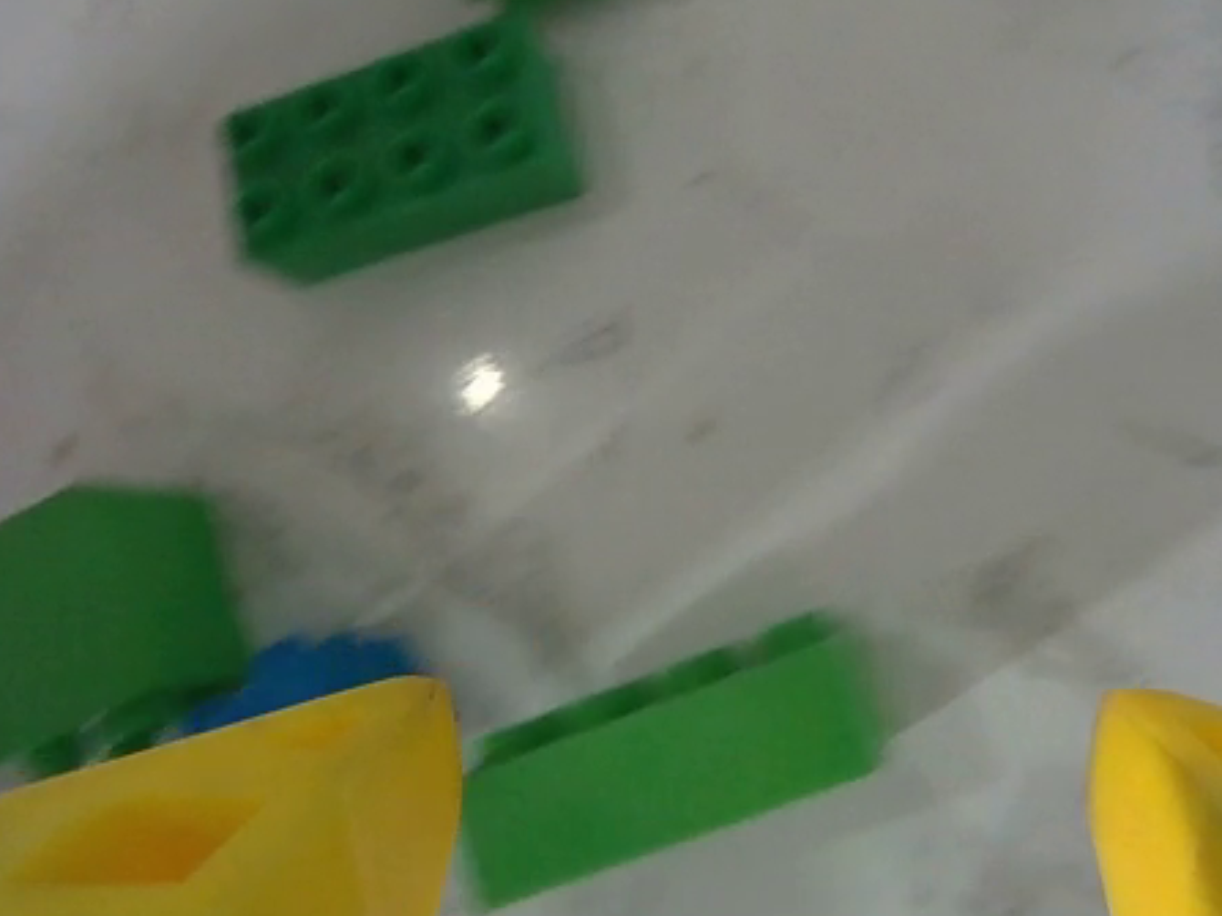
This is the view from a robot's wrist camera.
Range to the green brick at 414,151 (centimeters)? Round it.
20 cm.
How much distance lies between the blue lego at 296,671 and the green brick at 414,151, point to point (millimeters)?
91 mm.
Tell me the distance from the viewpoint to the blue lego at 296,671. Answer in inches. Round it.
7 in.
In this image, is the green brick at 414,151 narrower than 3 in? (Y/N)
Y.
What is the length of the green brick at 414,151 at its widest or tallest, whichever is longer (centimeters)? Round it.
6 cm.
